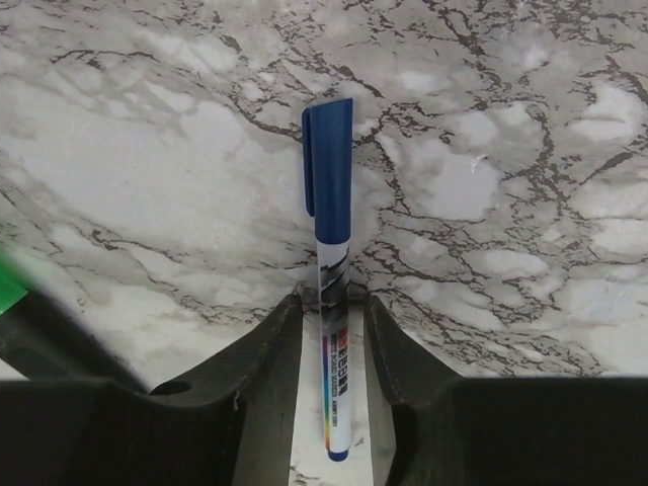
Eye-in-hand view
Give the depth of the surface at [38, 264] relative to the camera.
Somewhere near 16.1 cm.
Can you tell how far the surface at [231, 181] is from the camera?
Close to 13.8 cm.
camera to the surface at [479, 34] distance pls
11.1 cm or so.
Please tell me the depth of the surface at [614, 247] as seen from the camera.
Roughly 13.1 cm from the viewpoint.
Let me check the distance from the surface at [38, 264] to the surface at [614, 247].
Around 19.4 cm, point to point.
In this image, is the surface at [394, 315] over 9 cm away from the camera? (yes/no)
Yes.
